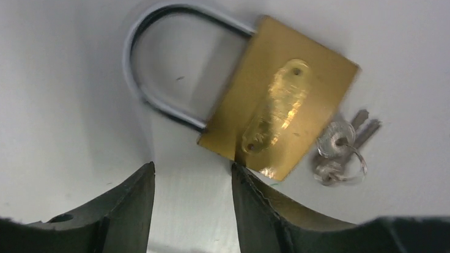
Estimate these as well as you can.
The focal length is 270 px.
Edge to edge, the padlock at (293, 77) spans 6.3 centimeters.
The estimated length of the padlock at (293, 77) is 10.1 centimeters.
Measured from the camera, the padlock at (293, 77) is 11.5 centimeters away.
